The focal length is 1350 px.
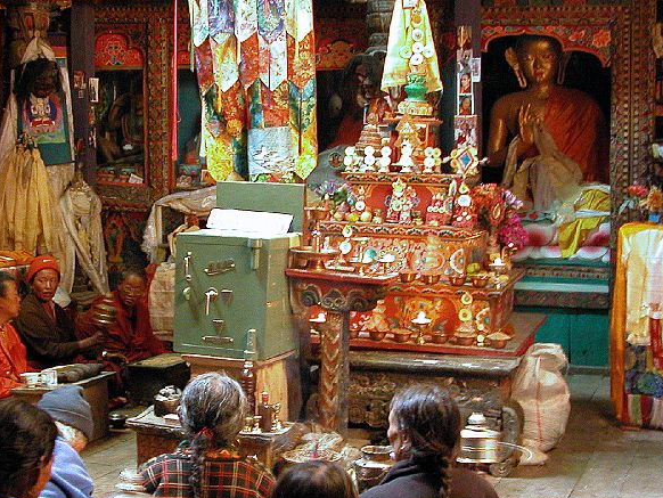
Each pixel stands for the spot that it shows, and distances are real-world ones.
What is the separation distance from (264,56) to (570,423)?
3.27 metres

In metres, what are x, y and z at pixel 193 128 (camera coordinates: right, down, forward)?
(-1.24, -1.08, 12.08)

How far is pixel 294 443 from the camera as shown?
246 inches

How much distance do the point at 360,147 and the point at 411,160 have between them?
387 millimetres

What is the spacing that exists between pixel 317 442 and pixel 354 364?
5.92 feet

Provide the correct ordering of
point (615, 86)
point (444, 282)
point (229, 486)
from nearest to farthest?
point (229, 486) < point (444, 282) < point (615, 86)

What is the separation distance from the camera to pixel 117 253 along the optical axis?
1205 centimetres

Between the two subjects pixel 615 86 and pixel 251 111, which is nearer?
pixel 251 111

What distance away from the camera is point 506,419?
7.69m

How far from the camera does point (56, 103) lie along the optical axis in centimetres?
1151

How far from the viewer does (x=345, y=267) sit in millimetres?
7189

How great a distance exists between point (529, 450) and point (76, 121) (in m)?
5.80

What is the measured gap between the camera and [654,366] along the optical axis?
27.6ft

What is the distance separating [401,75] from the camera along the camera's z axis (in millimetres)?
8774

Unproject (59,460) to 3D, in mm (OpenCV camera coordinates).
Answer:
(-828, 646, 4041)

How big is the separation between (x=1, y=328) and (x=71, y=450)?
305 centimetres

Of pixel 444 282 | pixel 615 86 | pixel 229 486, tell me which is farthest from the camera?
pixel 615 86

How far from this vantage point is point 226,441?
395cm

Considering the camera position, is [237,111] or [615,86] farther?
[615,86]

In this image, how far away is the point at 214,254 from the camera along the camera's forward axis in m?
7.01

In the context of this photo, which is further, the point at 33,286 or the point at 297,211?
the point at 33,286

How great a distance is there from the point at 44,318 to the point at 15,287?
207cm

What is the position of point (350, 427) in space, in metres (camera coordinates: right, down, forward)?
(0.11, 1.08, 8.12)
